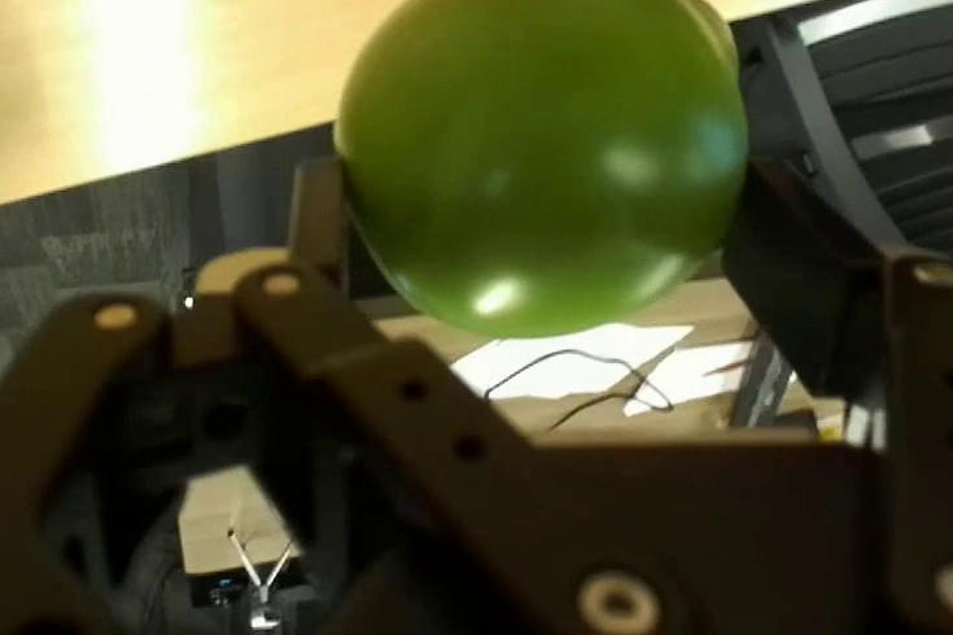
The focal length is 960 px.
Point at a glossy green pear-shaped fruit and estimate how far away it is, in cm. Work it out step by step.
Position in the image: (544, 111)
Endpoints: (347, 184), (736, 89)
Apparent size = sqrt((736 - 347)**2 + (184 - 89)**2) = 400 px
Real size ~ 6.1 cm
Depth = focal length * real size / apparent size = 960 * 6.1 / 400 = 14.6 cm
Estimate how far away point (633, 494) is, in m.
0.09
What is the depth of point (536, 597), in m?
0.07
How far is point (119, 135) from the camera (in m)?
0.35
